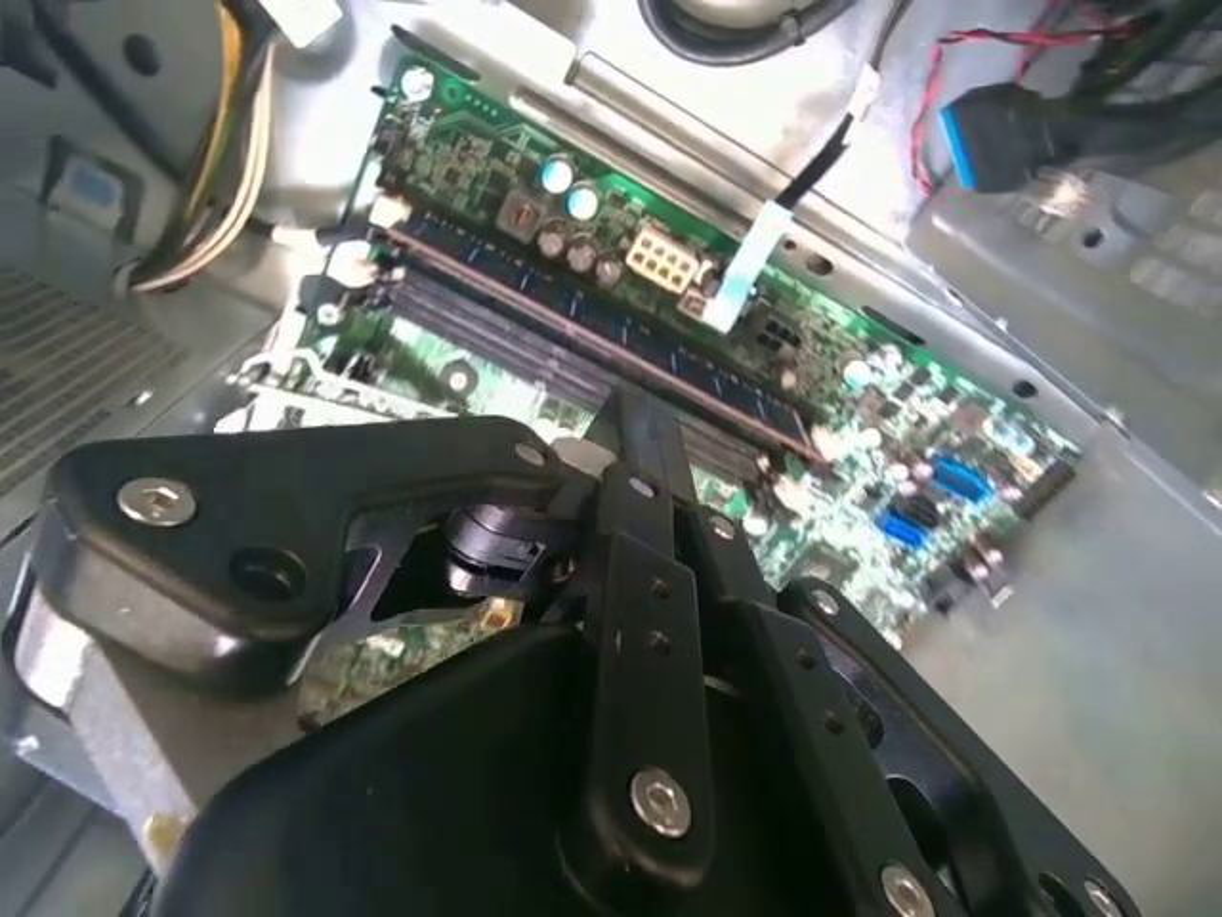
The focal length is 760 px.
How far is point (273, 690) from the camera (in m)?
0.068
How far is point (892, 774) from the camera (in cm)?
9.8
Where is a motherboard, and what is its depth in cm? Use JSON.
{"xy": [537, 285], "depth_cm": 20.4}
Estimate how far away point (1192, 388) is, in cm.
11.5
